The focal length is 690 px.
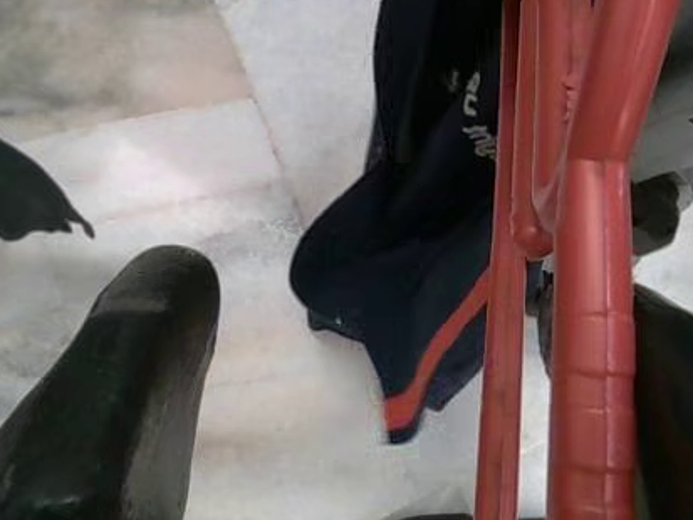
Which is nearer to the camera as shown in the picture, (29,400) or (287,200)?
(29,400)

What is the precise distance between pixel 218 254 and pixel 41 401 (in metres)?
0.72

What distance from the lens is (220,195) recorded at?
790 millimetres

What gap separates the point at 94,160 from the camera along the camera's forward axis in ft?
2.62

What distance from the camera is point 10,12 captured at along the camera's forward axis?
33.49 inches

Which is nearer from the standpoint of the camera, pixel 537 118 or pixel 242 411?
pixel 537 118

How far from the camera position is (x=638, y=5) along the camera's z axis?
7.3 centimetres

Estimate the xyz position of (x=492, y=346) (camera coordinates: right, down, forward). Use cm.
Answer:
(2.8, 1.7, 13.6)

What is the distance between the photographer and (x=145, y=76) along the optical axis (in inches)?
32.60

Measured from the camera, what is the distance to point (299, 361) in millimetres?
739

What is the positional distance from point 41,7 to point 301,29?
1.132 feet

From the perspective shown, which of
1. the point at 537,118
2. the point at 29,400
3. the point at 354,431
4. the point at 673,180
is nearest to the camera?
the point at 29,400

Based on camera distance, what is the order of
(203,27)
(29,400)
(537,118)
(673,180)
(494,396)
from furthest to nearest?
(203,27), (673,180), (494,396), (537,118), (29,400)

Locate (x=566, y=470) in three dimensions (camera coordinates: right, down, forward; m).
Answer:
(0.024, 0.023, 0.076)

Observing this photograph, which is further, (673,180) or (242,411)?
(242,411)

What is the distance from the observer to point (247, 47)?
0.84 m

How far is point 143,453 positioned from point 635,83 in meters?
0.07

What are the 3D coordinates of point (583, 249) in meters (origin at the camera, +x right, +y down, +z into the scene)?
(0.027, -0.001, 0.079)

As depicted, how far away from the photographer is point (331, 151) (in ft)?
2.63

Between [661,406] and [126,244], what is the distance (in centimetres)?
76.0

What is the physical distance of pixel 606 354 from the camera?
0.08 m

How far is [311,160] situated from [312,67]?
0.12m
